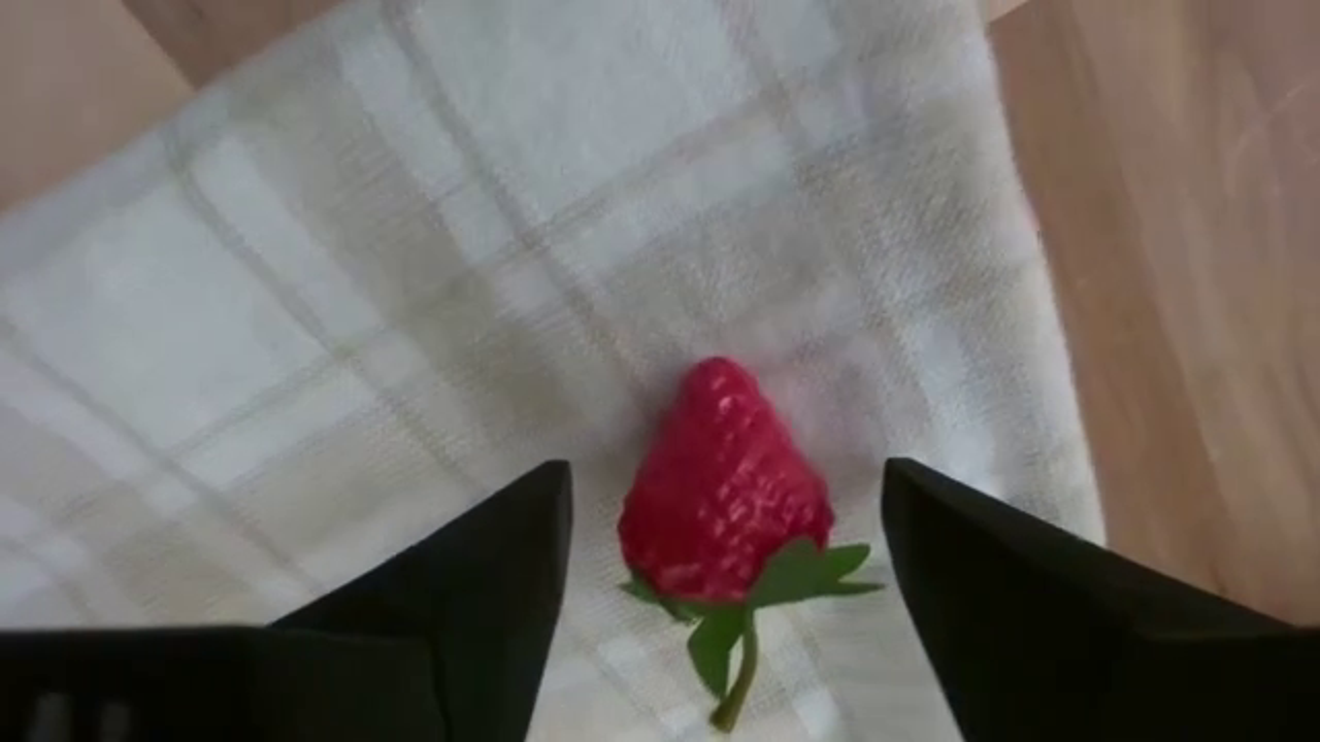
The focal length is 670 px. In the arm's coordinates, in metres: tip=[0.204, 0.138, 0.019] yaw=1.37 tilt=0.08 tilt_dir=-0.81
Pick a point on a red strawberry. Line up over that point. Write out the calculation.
Red strawberry: pixel (727, 506)
Going straight down, the gripper lands at: (737, 486)
Error right in the picture ≈ -0.002 m
Error up in the picture ≈ 0.009 m (measured in the arm's xy plane; from this camera angle, the point appears below the landing spot)
Picture right, in the arm's axes = (cos(yaw), sin(yaw)) = (cos(1.37), sin(1.37)) = (0.199, 0.980)
Picture up, in the arm's axes = (-sin(yaw), cos(yaw)) = (-0.980, 0.199)
Move = error right * picture right + error up * picture up = -0.002 * (0.199, 0.980) + 0.009 * (-0.980, 0.199) = (-0.009, 0.000) m
New position = tip + move = (0.204, 0.138) + (-0.009, 0.000) = (0.195, 0.138) m
Length of the move = sqrt((-0.009)^2 + 0.000^2) = 0.009 m
Lined up before moving (within 0.02 m)? 0.009 < 0.02, so yes
